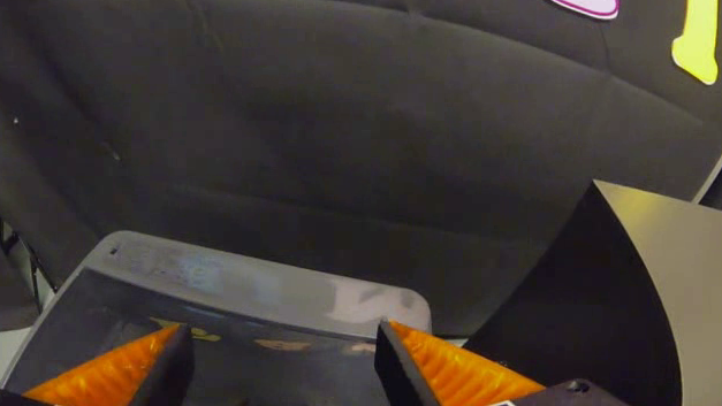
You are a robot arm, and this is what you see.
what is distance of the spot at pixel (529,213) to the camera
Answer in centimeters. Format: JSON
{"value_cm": 63.9}

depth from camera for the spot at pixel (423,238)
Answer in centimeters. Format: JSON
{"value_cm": 67.8}

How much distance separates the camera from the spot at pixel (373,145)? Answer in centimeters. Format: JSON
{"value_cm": 55.5}

